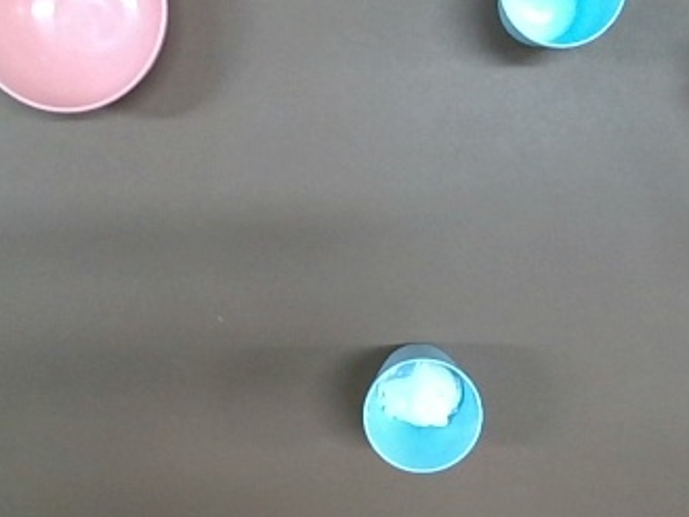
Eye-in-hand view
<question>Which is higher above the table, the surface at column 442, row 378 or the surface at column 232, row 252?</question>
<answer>the surface at column 442, row 378</answer>
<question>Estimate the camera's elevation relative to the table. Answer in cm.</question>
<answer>approx. 58.4 cm</answer>
